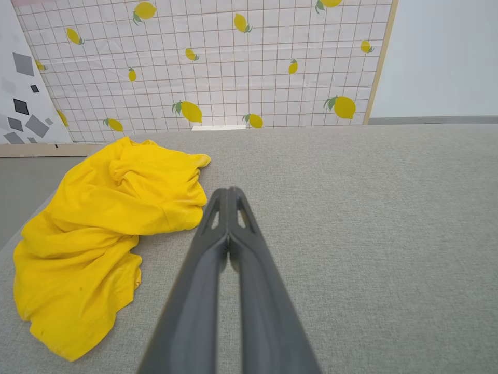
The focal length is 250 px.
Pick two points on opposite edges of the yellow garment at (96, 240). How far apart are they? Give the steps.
Real span ≈ 24.3 cm
Endpoints: (31, 320), (172, 150)
Span in pixels = sqrt((172 - 31)^2 + (320 - 150)^2) = 221 px
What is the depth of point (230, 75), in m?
0.907
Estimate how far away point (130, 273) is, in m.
0.239
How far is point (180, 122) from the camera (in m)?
1.031
